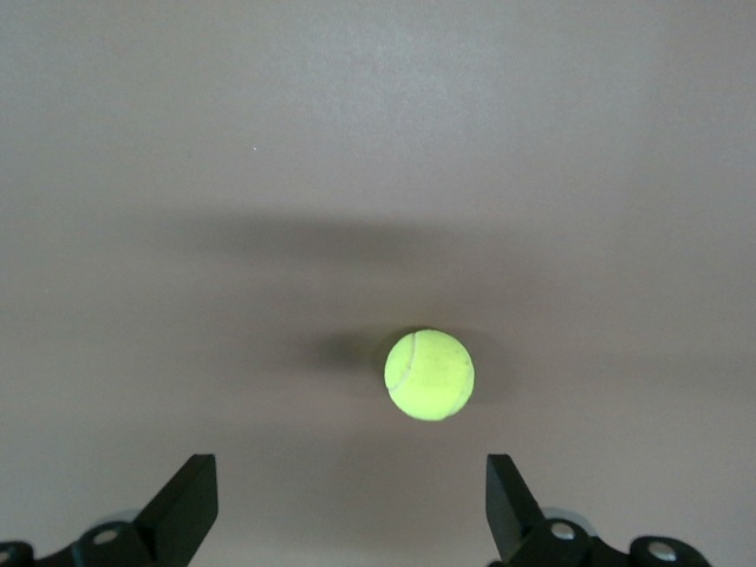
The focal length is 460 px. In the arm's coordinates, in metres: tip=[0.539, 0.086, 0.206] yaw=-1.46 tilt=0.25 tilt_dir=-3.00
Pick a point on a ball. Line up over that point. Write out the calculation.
Ball: pixel (429, 375)
Going straight down, the gripper lands at: (365, 284)
Gap right in the picture: about 0.044 m
Gap up in the picture: about -0.050 m
Picture right, in the arm's axes = (cos(yaw), sin(yaw)) = (cos(-1.46), sin(-1.46)) = (0.111, -0.994)
Picture up, in the arm's axes = (-sin(yaw), cos(yaw)) = (0.994, 0.111)
Move = gap right * picture right + gap up * picture up = 0.044 * (0.111, -0.994) + (-0.050) * (0.994, 0.111) = (-0.045, -0.049) m
New position = tip + move = (0.539, 0.086) + (-0.045, -0.049) = (0.494, 0.037) m
Distance to move = sqrt((-0.045)^2 + (-0.049)^2) = 0.067 m
Lined up to begin with (within 0.02 m)? 0.067 >= 0.02, so no
